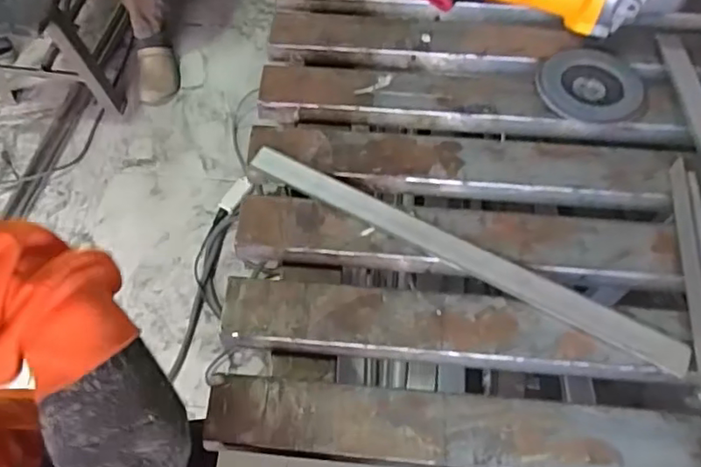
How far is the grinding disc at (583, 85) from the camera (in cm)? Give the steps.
Opposite edges: (534, 85), (644, 85)
Real span ≈ 10.0 cm
Span in the image = 644 - 534 = 110 px
Focal length ≈ 590 px
Depth = focal length × real span / span in the image = 590 × 10.0 / 110 = 53.6 cm
